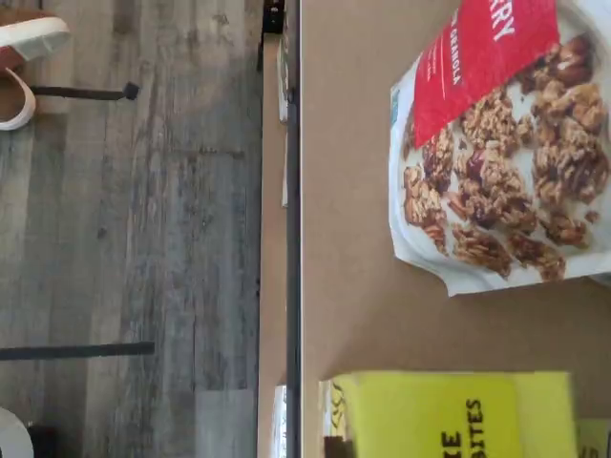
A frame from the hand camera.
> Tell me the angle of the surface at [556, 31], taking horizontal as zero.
66°
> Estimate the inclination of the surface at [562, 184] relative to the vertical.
15°
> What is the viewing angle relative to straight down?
17°
